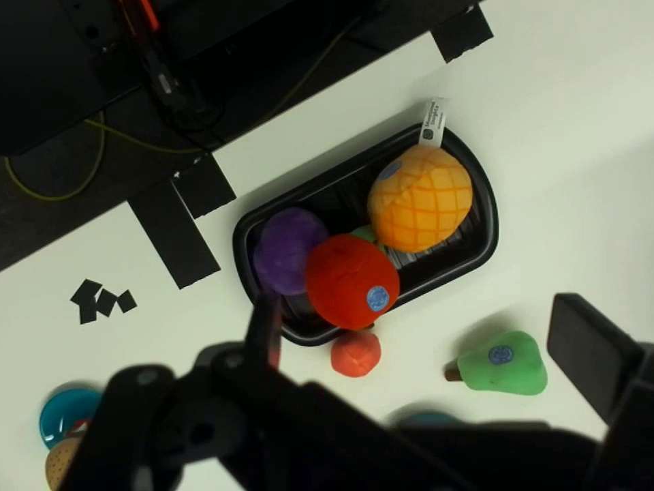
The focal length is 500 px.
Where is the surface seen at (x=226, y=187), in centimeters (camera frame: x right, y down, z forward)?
(-10.1, -5.8, 49.8)

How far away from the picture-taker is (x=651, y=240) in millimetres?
522

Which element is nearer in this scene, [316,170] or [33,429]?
[316,170]

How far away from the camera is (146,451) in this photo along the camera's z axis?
88 millimetres

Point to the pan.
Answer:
(428, 418)

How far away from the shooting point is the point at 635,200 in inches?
20.16

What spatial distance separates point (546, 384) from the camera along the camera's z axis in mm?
506

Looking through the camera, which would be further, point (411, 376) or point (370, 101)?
point (411, 376)

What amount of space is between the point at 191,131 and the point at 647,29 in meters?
1.015

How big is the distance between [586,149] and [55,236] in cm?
127.7

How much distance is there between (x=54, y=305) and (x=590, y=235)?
1.852ft

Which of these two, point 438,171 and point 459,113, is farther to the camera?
point 459,113

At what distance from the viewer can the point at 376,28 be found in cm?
121.7

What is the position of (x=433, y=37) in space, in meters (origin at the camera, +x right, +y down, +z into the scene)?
(0.100, -0.196, 0.475)

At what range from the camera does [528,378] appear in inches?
19.28

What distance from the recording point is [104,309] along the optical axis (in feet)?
1.722

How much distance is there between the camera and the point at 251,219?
48.1 cm

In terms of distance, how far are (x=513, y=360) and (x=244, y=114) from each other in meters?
0.953
